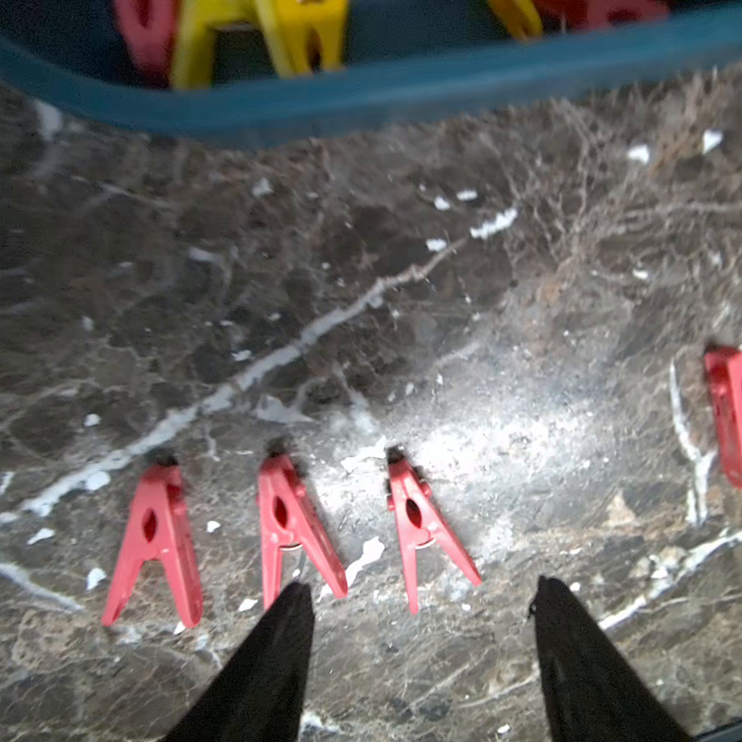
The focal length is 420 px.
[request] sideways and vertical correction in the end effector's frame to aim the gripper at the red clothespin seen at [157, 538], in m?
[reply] left 0.087 meters, down 0.025 meters
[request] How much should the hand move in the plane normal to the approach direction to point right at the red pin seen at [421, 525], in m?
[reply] right 0.002 meters, down 0.032 meters
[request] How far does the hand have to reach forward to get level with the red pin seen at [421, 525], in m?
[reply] 0.049 meters
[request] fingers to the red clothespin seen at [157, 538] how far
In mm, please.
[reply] 98 millimeters
